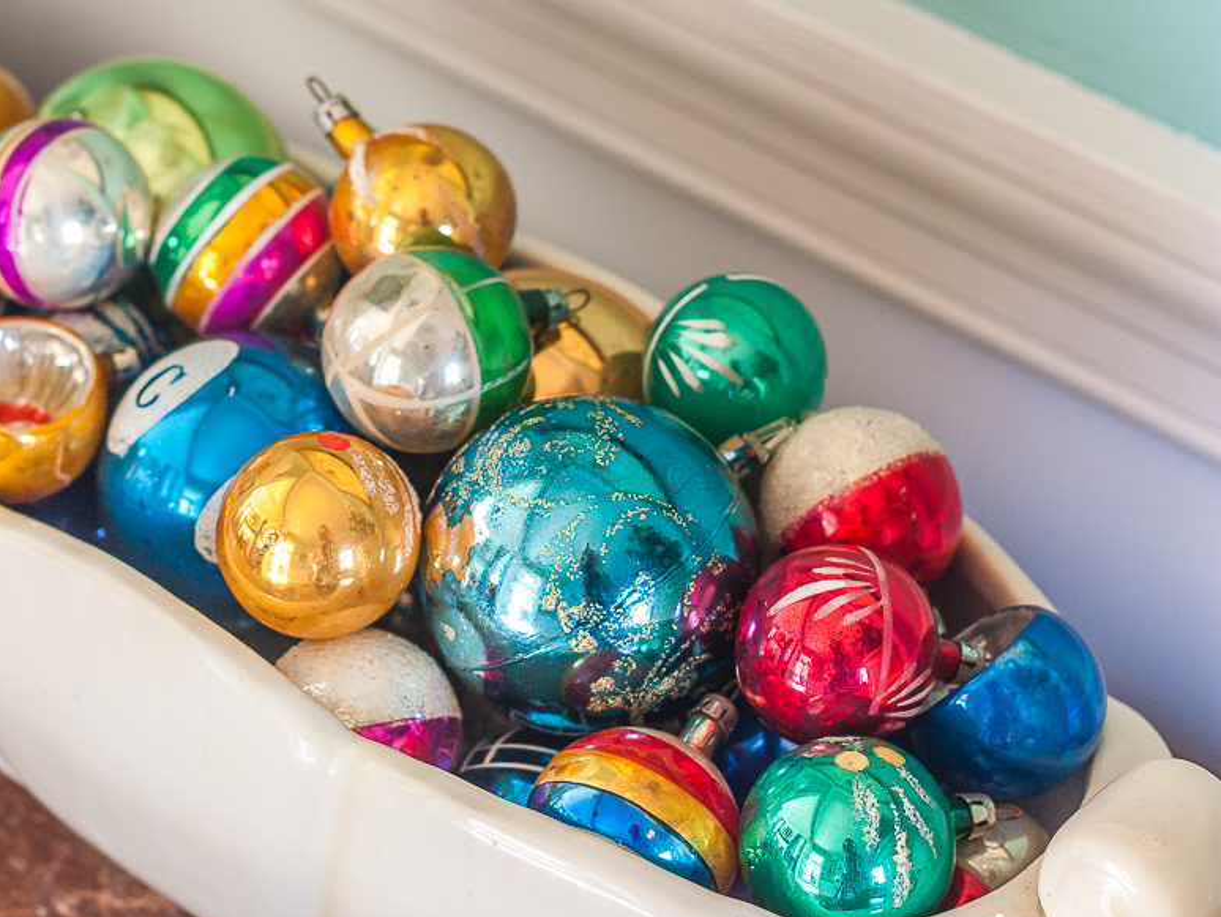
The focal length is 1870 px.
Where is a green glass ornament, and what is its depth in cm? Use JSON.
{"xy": [852, 835], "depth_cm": 35.9}
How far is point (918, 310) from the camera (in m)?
0.519
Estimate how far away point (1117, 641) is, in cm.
50.8
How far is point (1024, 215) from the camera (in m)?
0.481
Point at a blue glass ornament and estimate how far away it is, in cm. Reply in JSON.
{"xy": [587, 564], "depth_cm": 38.6}
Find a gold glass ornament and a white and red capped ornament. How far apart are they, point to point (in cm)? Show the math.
Gold glass ornament: at (412, 188), depth ≈ 44.3 cm
White and red capped ornament: at (854, 488), depth ≈ 41.2 cm
Difference in the image plane ≈ 12.1 cm
Depth difference = 44.3 − 41.2 = 3.1 cm
Straight-line distance = √(difference in the image plane² + depth difference²) = √(12.1² + 3.1²) = 12.5 cm
